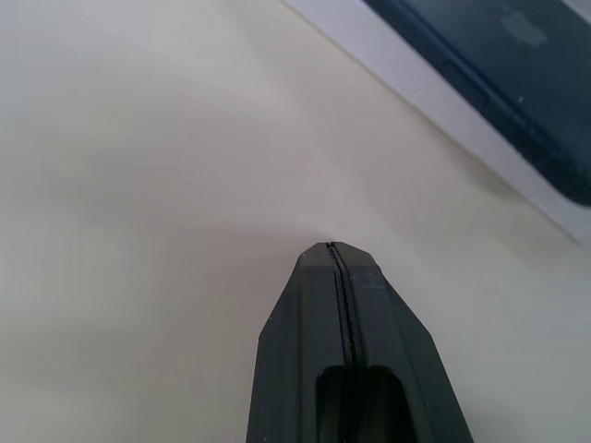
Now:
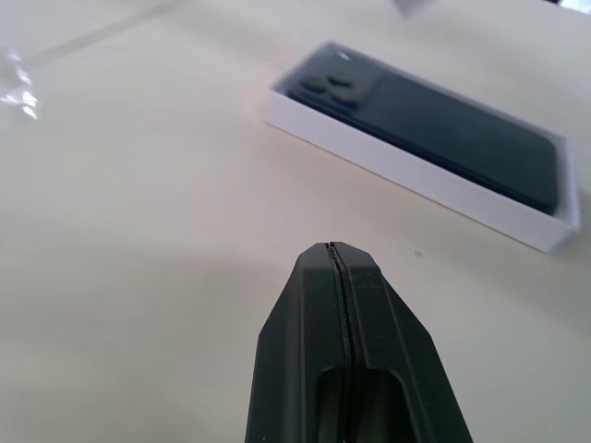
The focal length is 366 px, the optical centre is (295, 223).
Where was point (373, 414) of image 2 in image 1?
on the gripper
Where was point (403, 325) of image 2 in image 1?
on the gripper
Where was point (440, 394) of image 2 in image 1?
on the gripper
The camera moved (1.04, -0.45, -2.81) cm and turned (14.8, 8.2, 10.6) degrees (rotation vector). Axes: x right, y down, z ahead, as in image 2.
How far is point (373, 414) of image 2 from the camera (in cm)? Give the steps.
In image 1: it moves with the camera, so can't triangulate
Depth by eye ≈ 6.0 cm
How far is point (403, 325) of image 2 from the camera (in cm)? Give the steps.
In image 1: it moves with the camera, so can't triangulate
Depth by eye ≈ 6.5 cm
